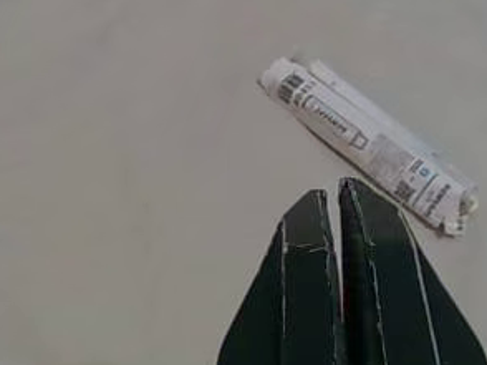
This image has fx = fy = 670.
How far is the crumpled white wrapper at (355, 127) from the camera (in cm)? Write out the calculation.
Physical size: about 14.7 cm
Edge pixels: (275, 62), (466, 219)
Apparent size = sqrt((466 - 275)^2 + (219 - 62)^2) = 247 px
Depth = focal length * physical size / apparent size = 670 * 14.7 / 247 = 39.9 cm
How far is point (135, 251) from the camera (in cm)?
34.9
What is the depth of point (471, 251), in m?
0.35
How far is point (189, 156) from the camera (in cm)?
38.7
